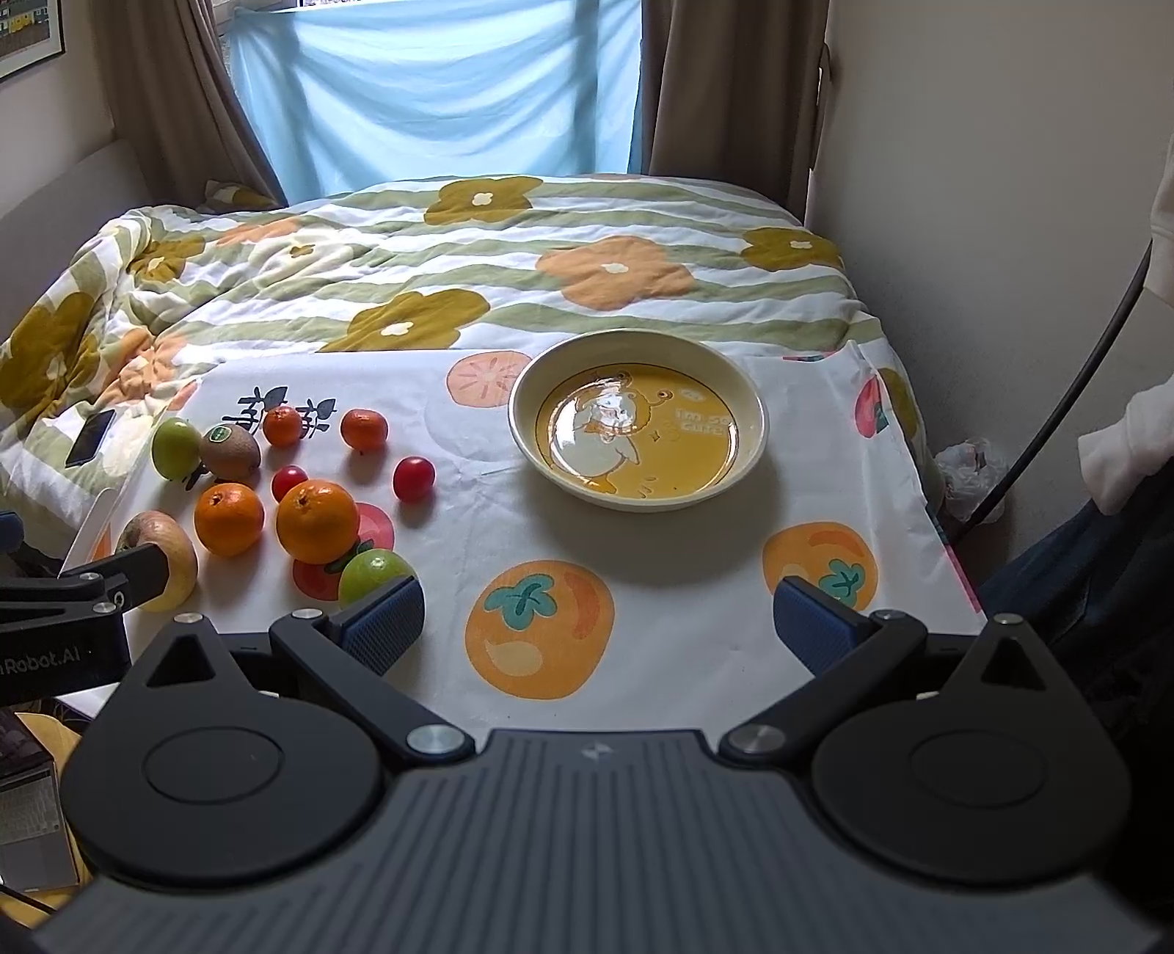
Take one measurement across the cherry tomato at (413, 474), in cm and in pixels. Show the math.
Real span ≈ 3.2 cm
Edge pixels: (413, 456), (413, 501)
Span in pixels = 501 − 456 = 45 px
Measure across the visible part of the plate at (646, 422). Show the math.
Real span ≈ 19.6 cm
Edge pixels: (509, 410), (767, 431)
Span in pixels = √((767 − 509)² + (431 − 410)²) = 259 px
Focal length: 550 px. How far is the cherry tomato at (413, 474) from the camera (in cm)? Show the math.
Depth = focal length × real span ÷ span in pixels = 550 × 3.2 ÷ 45 = 39.1 cm
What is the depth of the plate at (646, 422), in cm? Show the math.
Depth = focal length × real span ÷ span in pixels = 550 × 19.6 ÷ 259 = 41.6 cm
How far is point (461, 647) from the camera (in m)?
0.315
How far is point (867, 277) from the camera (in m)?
1.160
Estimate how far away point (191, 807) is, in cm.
3.6
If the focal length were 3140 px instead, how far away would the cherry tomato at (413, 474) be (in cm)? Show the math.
Depth = focal length × real span ÷ span in pixels = 3140 × 3.2 ÷ 45 = 223.3 cm
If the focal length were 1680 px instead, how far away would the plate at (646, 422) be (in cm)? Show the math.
Depth = focal length × real span ÷ span in pixels = 1680 × 19.6 ÷ 259 = 127.1 cm
